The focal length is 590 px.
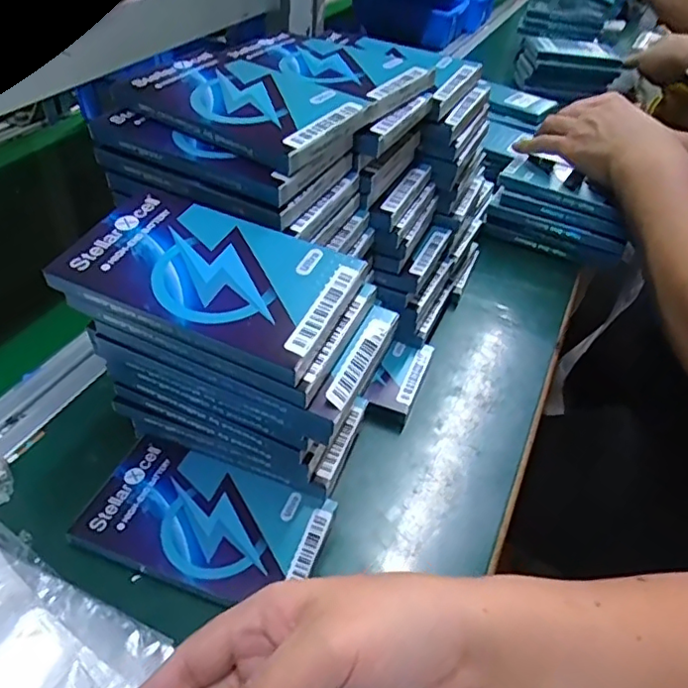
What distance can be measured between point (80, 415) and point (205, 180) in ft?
0.614

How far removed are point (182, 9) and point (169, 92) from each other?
10.47 inches

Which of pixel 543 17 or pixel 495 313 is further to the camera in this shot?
pixel 543 17

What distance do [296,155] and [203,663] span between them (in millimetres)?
235

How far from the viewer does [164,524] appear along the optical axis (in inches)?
13.25

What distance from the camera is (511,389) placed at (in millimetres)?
465

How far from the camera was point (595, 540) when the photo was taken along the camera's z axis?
625 mm

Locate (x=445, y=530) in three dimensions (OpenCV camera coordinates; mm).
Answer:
(62, 114, 361)

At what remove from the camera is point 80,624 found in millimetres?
300

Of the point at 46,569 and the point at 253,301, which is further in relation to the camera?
the point at 46,569

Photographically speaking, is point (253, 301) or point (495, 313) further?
point (495, 313)

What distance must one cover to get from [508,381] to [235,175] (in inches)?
10.69

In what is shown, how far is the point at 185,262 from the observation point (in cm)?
28.5

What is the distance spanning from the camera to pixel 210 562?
32.4cm

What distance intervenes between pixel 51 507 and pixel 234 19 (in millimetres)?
439

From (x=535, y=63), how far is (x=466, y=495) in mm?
813

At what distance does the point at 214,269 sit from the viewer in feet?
0.928

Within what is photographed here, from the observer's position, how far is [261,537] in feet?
1.104

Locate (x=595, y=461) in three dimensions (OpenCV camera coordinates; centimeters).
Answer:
(26.6, 12.4, 62.6)

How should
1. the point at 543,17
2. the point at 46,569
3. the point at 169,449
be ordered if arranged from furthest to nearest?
the point at 543,17 > the point at 169,449 > the point at 46,569

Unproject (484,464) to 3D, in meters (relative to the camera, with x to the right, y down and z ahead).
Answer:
(0.096, 0.083, 0.406)

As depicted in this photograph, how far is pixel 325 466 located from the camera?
14.32 inches

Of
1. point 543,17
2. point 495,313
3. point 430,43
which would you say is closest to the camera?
point 495,313
